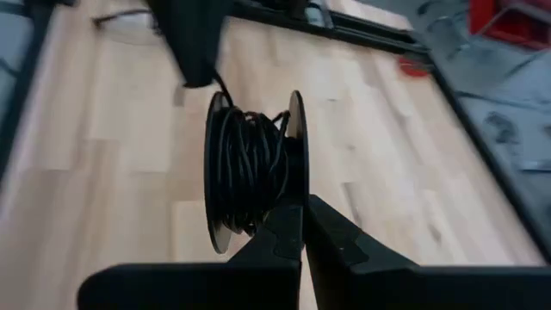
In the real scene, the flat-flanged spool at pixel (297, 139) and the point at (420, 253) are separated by 0.352 m, point to point.
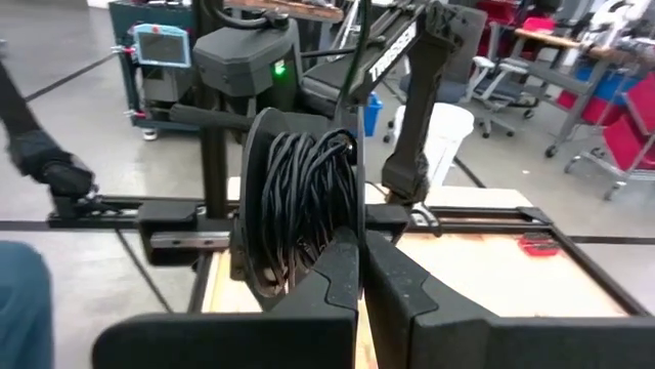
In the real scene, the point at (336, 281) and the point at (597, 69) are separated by 3.783 m, point to point.
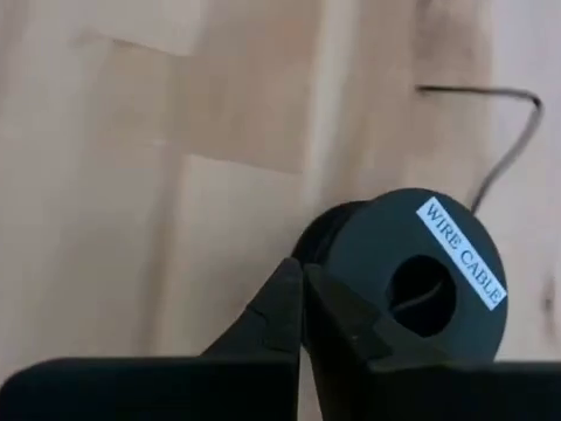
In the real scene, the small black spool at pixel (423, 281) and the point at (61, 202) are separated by 0.119 m, point to point.
